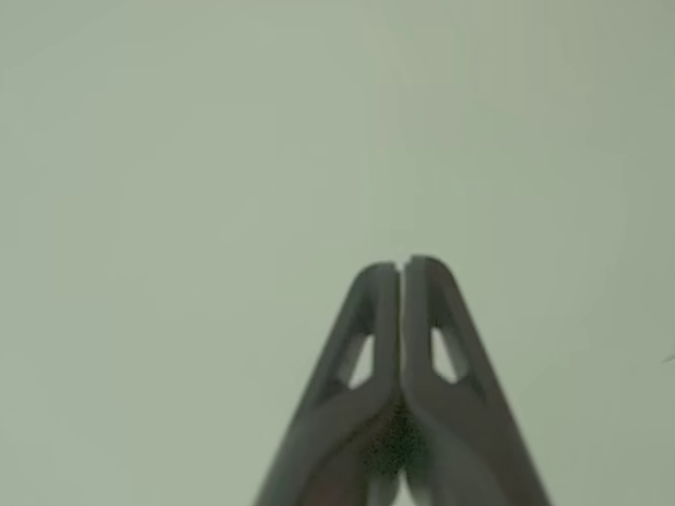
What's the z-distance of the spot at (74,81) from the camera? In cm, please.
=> Approximately 54.9 centimetres.
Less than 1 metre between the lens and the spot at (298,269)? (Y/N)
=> Y.
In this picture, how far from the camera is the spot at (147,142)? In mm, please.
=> Approximately 578 millimetres.
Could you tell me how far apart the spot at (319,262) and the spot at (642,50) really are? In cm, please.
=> Approximately 29.9 centimetres.
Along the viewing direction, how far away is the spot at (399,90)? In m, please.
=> Approximately 0.582 metres.
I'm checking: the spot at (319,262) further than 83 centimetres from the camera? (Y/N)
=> N.
